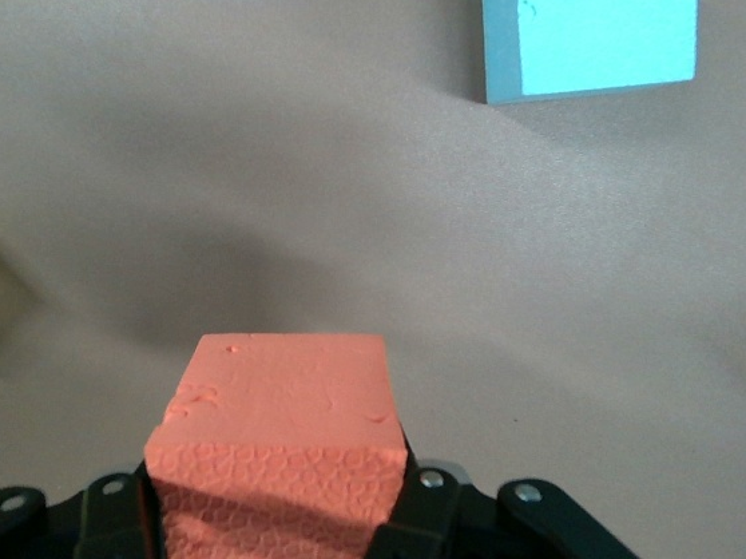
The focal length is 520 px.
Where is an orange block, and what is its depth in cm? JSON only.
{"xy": [278, 455], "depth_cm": 11.5}
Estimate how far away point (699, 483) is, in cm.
27.2
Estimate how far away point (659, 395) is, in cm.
26.5
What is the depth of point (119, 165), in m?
0.27
